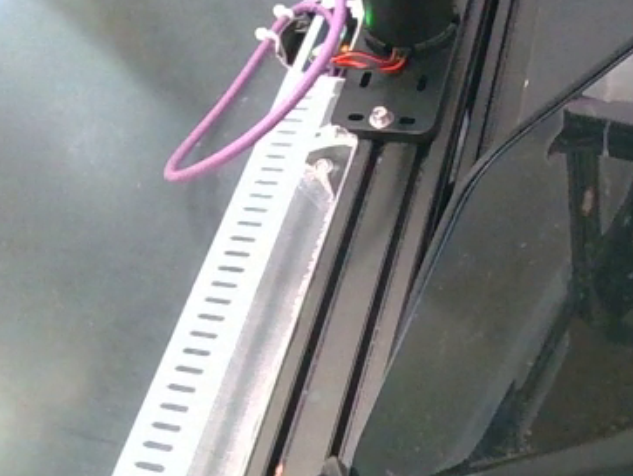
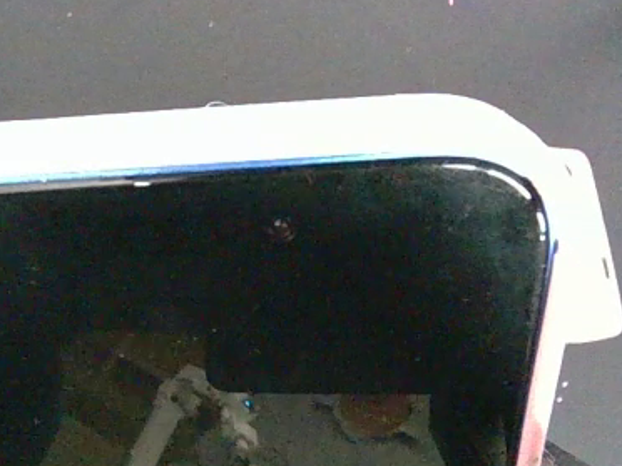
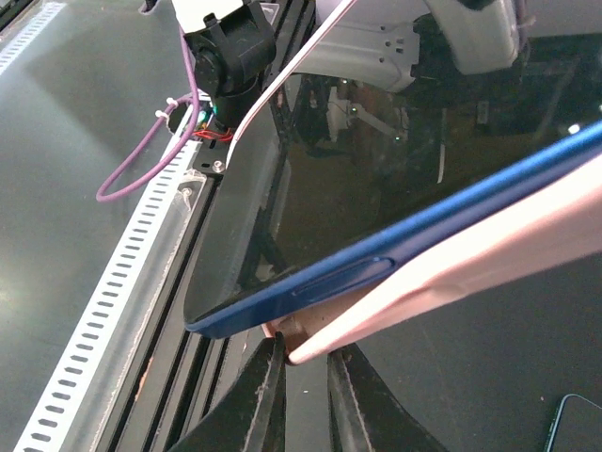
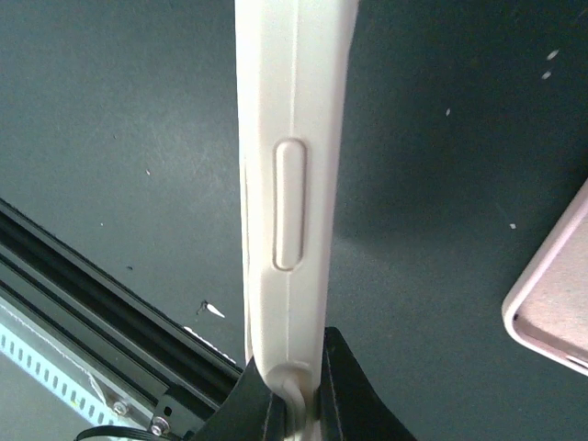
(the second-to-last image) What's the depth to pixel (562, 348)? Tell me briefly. Close to 33.1cm.
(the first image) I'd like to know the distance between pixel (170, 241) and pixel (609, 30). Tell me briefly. Close to 33.0cm.
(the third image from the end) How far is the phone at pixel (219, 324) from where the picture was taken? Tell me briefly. Maybe 7.7cm.
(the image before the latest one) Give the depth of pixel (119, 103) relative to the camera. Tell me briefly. I'd say 53.7cm.
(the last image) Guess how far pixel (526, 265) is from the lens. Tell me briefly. It's roughly 15.4cm from the lens.
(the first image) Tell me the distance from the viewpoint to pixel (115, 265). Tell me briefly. Maybe 44.4cm.
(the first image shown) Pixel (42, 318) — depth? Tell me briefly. The camera is 43.5cm from pixel (42, 318).
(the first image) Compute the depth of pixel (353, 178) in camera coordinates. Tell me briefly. I'd estimate 43.5cm.
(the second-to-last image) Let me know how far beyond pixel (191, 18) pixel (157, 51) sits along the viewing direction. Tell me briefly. My estimate is 24.4cm.
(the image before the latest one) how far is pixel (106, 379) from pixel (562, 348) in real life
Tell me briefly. Close to 42.1cm.
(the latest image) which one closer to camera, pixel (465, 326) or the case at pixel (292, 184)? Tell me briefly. It's the case at pixel (292, 184).
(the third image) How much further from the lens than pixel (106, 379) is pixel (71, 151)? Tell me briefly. Depth difference is 15.3cm.
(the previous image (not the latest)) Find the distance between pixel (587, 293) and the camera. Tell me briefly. It's roughly 35.6cm from the lens.
